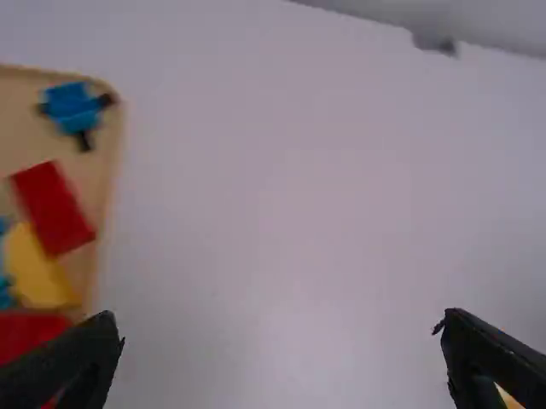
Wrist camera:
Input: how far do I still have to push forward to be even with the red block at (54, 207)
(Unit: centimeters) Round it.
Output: Along where the gripper points, the separation between its tips and the red block at (54, 207) is 15 cm.
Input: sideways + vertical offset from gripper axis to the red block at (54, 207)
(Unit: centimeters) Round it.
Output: To line the gripper up with the red block at (54, 207) in its own frame, it should move 16 cm to the left and 3 cm down.
